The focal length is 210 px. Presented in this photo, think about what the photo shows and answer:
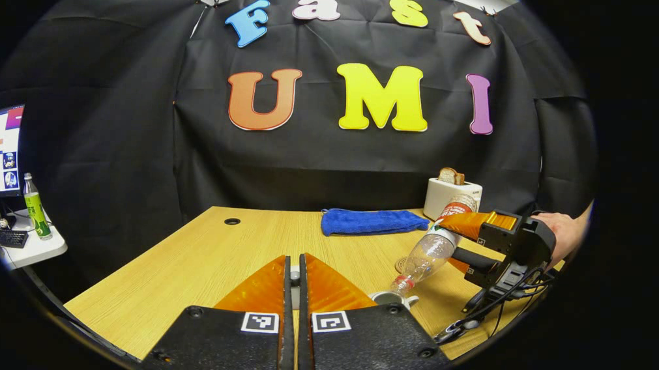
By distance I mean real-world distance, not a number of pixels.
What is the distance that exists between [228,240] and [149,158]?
0.524 metres

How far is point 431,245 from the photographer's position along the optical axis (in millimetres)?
247

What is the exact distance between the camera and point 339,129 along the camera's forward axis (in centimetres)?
72.1

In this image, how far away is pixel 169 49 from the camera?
531 mm

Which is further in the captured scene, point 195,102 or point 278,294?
point 195,102

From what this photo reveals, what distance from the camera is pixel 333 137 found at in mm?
725

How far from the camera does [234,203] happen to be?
786 mm

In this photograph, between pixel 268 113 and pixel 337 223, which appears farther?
pixel 268 113

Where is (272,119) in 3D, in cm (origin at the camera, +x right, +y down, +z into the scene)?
(-20.9, -27.8, 72.0)

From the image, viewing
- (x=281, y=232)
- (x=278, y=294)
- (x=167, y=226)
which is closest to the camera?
(x=278, y=294)

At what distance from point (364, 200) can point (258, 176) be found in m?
0.408

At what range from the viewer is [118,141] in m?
0.425

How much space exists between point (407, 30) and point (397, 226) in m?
0.925

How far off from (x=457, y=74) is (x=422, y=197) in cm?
62.4

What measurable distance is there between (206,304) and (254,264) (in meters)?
0.160

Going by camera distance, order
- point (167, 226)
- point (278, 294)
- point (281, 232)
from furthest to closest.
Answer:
point (167, 226) → point (281, 232) → point (278, 294)

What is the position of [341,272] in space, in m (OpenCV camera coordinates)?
(0.031, 0.203, 0.392)

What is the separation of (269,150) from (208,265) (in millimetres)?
513

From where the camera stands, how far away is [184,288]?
251mm

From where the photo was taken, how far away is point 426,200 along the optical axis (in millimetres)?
727

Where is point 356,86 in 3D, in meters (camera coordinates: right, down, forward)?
(0.115, -0.408, 0.694)

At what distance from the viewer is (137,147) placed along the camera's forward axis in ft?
1.676
